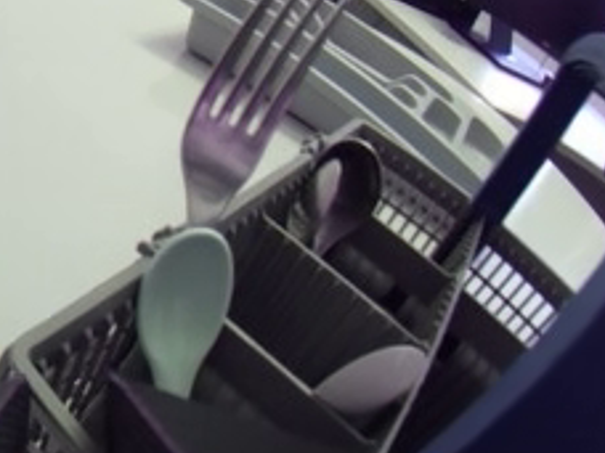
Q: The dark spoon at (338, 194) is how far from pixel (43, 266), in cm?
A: 14.7 centimetres
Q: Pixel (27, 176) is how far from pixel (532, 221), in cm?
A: 56.6 centimetres
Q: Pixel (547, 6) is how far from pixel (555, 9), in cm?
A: 3.6 centimetres
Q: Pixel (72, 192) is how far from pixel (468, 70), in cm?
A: 99.9 centimetres
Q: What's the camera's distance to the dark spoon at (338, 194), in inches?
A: 10.4 inches
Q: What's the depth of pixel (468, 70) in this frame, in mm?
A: 1158 millimetres
